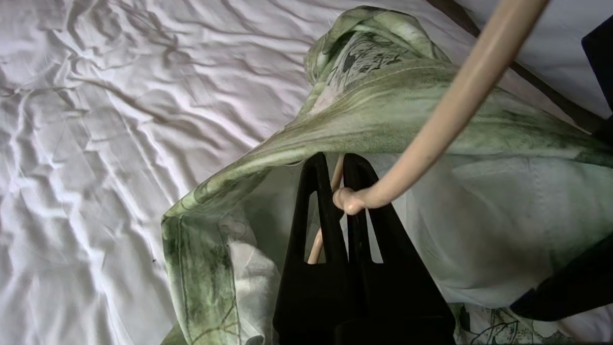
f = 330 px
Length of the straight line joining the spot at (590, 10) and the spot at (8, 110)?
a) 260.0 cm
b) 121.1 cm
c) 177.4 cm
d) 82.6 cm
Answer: b) 121.1 cm
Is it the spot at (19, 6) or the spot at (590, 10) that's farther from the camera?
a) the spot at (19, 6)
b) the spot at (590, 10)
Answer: b) the spot at (590, 10)
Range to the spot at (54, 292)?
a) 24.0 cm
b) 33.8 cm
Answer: b) 33.8 cm
